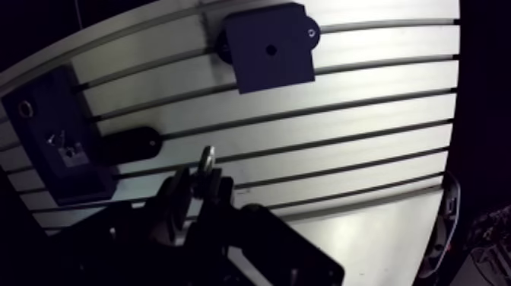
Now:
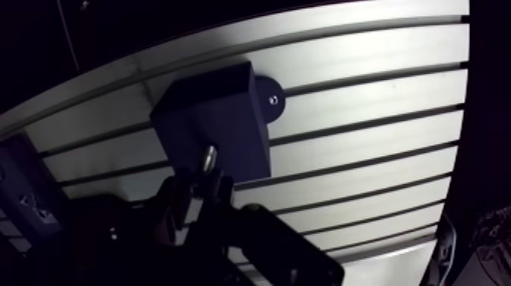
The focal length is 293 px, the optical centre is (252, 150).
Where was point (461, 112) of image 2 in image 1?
[456, 62]
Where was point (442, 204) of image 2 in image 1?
[445, 153]
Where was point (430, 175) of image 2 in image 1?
[433, 119]
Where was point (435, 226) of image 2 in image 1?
[440, 176]
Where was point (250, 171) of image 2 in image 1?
[299, 74]
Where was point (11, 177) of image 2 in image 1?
[42, 114]
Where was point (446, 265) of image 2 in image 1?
[453, 219]
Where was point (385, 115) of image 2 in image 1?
[396, 57]
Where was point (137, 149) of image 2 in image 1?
[185, 76]
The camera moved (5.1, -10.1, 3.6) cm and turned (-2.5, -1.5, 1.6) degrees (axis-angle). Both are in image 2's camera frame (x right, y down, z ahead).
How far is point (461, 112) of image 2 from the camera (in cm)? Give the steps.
Match in image 1: (456, 62)
Lens distortion: too large to triangulate
Depth ~ 26.9 cm
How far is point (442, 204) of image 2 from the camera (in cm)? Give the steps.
Match in image 1: (445, 153)
Lens distortion: too large to triangulate
Depth ~ 35.2 cm
